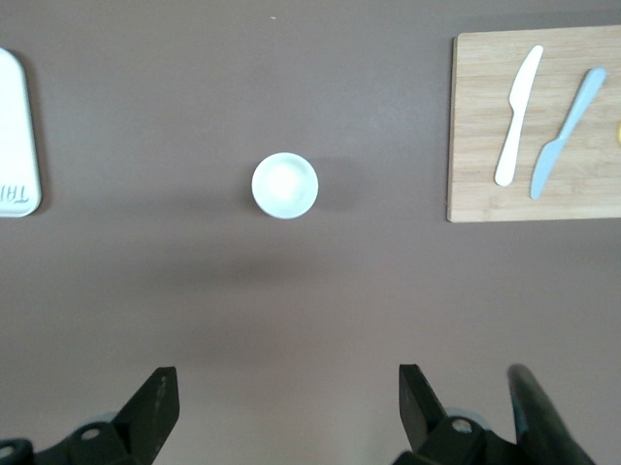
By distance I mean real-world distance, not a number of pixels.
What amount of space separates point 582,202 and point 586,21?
8.95 inches

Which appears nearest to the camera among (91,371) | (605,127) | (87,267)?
(605,127)

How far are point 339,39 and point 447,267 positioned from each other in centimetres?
34.2

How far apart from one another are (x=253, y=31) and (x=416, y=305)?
17.12 inches

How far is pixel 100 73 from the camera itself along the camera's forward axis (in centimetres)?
48.9

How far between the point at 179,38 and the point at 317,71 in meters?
0.18

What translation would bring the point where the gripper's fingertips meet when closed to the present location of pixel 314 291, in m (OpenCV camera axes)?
(0.014, 0.023, 0.383)

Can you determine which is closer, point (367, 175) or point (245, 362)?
point (367, 175)

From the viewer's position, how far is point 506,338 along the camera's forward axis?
557 mm

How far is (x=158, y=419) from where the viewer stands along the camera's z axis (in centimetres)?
13.0

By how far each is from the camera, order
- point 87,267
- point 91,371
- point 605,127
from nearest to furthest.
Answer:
point 605,127 → point 87,267 → point 91,371

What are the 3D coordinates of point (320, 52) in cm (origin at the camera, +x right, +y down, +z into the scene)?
(1.0, -23.3, 47.9)

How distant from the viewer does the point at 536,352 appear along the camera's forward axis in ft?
1.84

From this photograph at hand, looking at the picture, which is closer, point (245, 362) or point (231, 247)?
point (231, 247)

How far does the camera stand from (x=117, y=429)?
11.1 centimetres

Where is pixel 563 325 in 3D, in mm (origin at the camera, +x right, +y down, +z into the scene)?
(371, 137, 551)

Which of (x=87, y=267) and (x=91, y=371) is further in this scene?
(x=91, y=371)

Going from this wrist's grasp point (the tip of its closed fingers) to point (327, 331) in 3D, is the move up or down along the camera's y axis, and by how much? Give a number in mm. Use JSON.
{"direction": "down", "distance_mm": 86}

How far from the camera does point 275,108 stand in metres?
0.49

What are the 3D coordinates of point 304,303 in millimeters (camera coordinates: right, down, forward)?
(-13, 102, 552)

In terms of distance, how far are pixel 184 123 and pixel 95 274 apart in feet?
0.85

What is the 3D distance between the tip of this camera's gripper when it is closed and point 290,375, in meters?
0.44

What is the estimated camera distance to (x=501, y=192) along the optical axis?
0.50m

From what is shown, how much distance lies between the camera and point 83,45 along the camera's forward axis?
0.48 meters

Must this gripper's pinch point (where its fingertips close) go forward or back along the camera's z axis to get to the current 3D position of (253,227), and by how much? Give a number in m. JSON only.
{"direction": "forward", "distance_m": 0.365}

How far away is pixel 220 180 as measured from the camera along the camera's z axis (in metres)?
0.52

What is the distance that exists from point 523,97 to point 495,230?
0.578 feet
